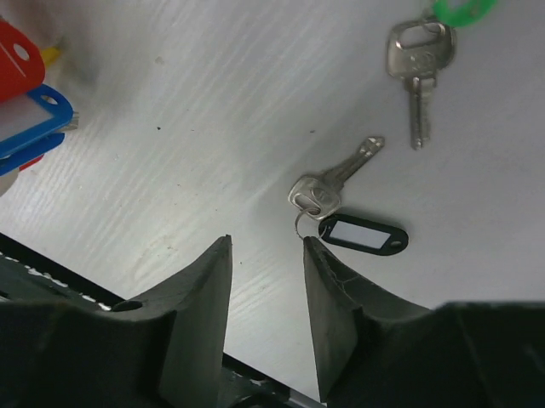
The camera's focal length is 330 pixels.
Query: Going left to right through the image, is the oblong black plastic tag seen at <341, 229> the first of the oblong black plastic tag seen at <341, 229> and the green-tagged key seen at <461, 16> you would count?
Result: yes
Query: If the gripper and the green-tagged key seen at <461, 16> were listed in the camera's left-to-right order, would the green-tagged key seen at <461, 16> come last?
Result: yes
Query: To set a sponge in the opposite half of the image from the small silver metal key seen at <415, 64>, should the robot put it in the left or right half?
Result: left
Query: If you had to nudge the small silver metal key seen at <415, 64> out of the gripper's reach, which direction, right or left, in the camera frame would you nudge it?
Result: right
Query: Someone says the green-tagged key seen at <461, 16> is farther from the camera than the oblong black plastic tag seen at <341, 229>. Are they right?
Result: no
